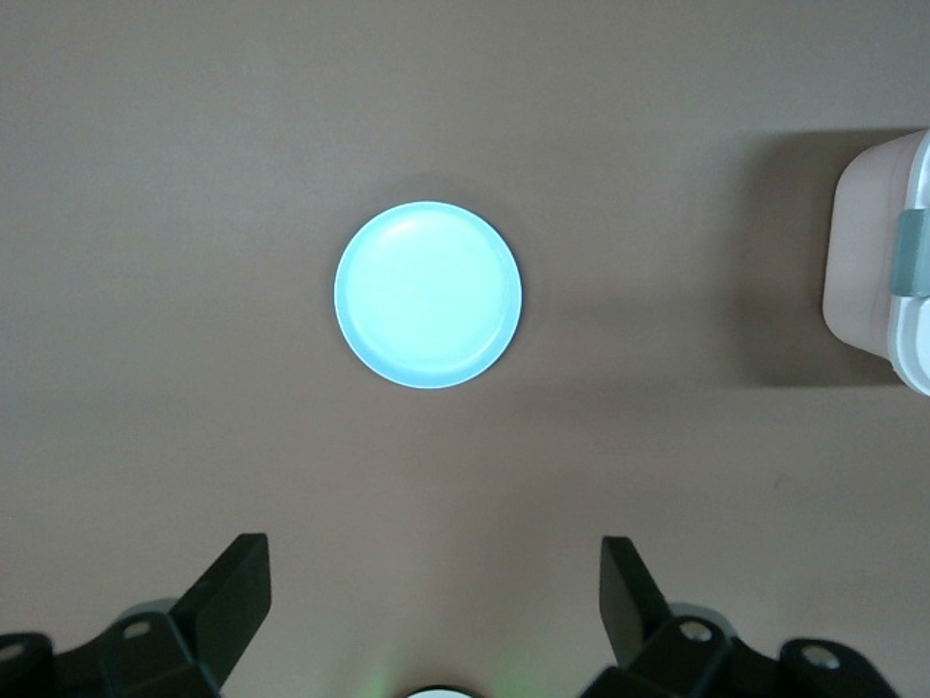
The width across the blue plate @ [427, 277] works out to 18.6 cm.
